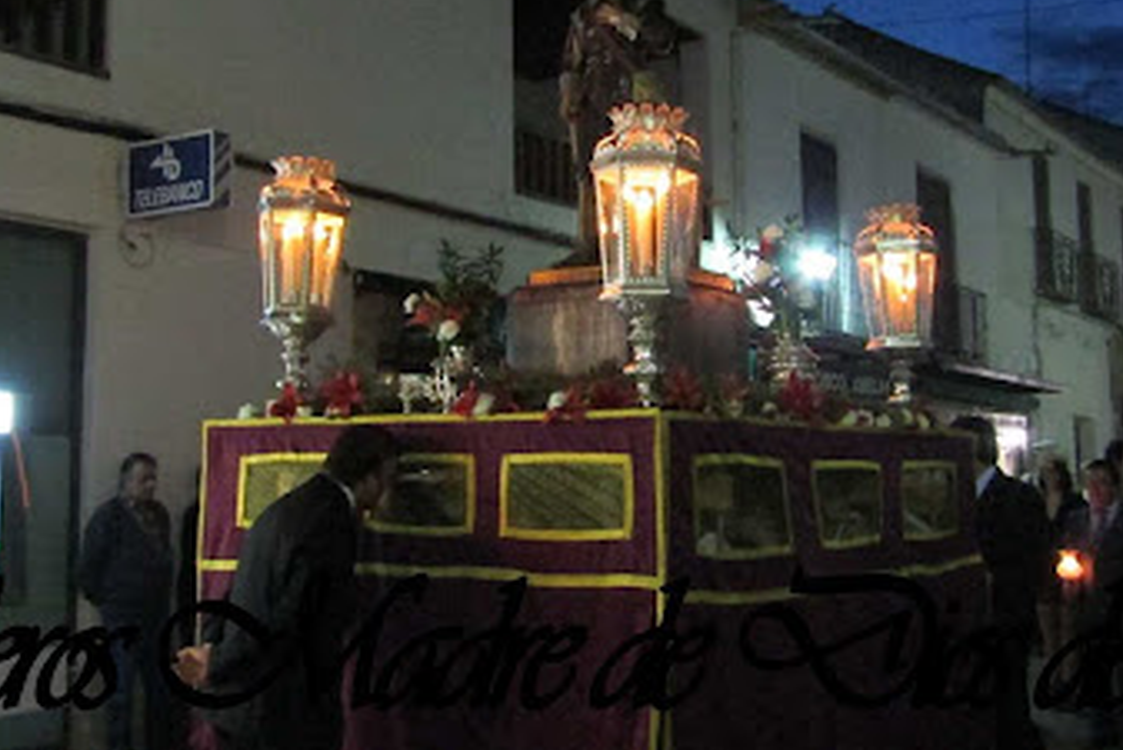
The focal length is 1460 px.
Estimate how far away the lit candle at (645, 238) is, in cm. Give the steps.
Edges: (645, 185), (648, 280)
Real span ≈ 33.9 cm
Span in pixels = √((648 − 645)² + (280 − 185)²) = 95 px
Distance from the camera = focal length × real span ÷ span in pixels = 1460 × 33.9 ÷ 95 = 521.0 cm
